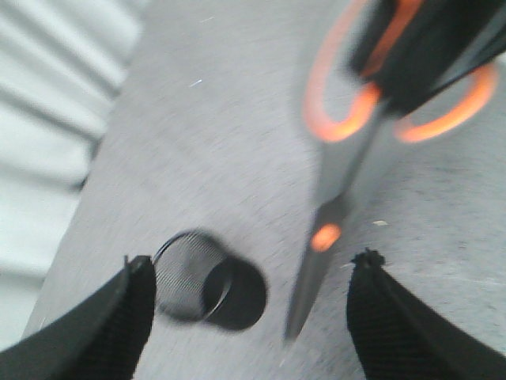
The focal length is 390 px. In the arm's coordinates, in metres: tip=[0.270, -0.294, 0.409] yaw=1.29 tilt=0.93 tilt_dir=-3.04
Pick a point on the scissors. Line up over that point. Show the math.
Scissors: pixel (336, 182)
Going straight down, the gripper lands at: (387, 353)
Error right in the picture ≈ 0.013 m, ignoring height (the point only appears left of the landing spot because of the viewpoint)
Error up in the picture ≈ 0.065 m
Picture right, in the arm's axes = (cos(yaw), sin(yaw)) = (cos(1.29), sin(1.29)) = (0.277, 0.961)
Picture up, in the arm's axes = (-sin(yaw), cos(yaw)) = (-0.961, 0.277)
Move = error right × picture right + error up × picture up = 0.013 × (0.277, 0.961) + 0.065 × (-0.961, 0.277) = (-0.059, 0.030) m
New position = tip + move = (0.270, -0.294) + (-0.059, 0.030) = (0.211, -0.264) m
Distance to move = √((-0.059)² + 0.030²) = 0.066 m
Lined up already (within 0.02 m)? 0.066 ≥ 0.02, so no
